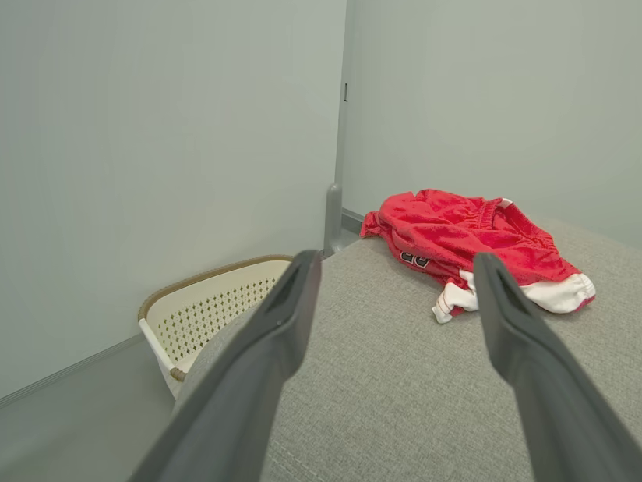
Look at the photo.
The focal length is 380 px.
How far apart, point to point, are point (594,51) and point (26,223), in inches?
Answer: 36.5in
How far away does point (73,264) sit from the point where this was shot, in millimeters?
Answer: 548mm
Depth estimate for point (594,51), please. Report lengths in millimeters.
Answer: 633mm
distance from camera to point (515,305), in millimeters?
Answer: 79mm
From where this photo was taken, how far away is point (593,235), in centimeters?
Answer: 46.4cm
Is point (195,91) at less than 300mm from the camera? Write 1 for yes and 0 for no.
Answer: 0
